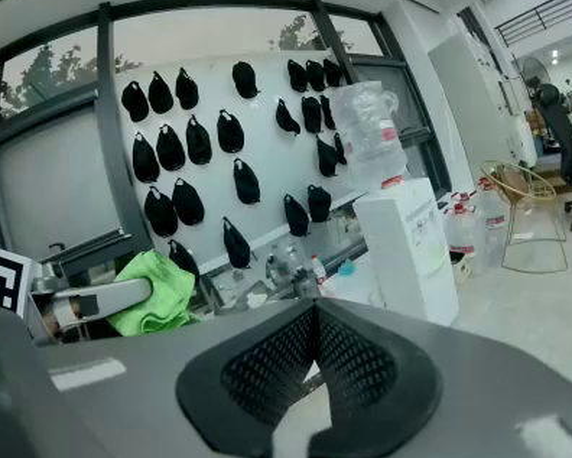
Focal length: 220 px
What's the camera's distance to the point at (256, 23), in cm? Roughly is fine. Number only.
124

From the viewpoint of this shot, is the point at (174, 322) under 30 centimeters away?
Yes.

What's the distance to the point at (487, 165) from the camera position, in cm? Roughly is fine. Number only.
107

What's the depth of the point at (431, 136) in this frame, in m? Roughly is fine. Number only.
1.84

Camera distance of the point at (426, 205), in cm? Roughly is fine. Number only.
88

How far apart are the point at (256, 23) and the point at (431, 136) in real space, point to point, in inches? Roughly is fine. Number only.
79

